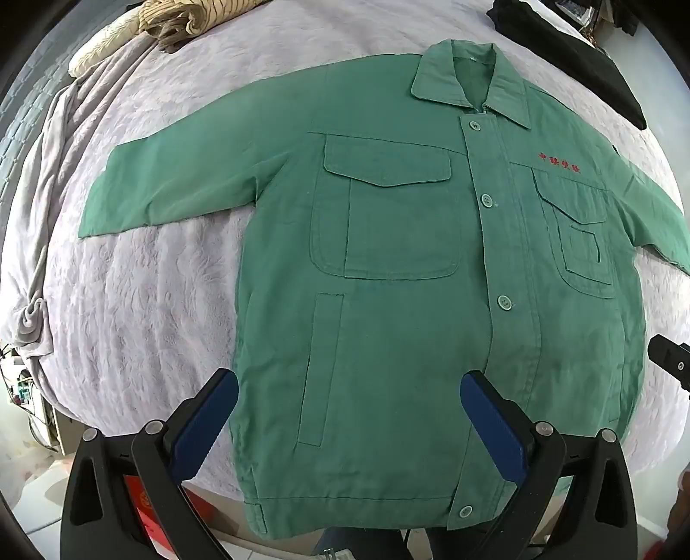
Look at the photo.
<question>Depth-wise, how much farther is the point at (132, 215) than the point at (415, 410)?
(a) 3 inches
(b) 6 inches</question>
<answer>(a) 3 inches</answer>
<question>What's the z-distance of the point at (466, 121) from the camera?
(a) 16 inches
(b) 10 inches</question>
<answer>(b) 10 inches</answer>
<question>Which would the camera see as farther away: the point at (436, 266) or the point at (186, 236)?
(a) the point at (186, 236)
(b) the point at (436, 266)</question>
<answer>(a) the point at (186, 236)</answer>
